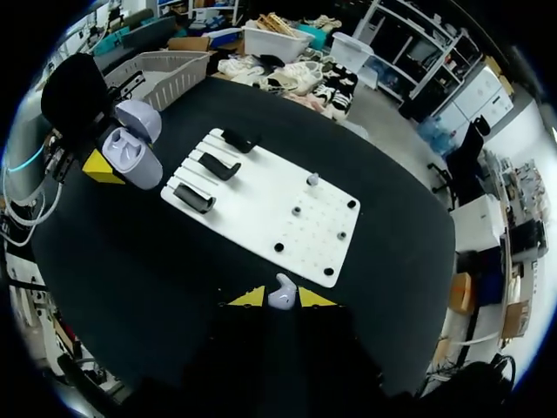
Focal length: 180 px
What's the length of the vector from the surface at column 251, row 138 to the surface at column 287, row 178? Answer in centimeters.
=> The distance is about 10.8 cm.
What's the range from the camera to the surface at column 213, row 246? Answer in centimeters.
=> About 24.2 cm.
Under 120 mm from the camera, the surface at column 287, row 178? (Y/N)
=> N.
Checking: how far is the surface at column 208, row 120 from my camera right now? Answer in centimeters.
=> 30.8 cm from the camera.
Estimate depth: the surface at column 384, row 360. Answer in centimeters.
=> Approximately 22.9 cm.
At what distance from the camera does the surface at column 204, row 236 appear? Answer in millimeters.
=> Somewhere near 243 mm.
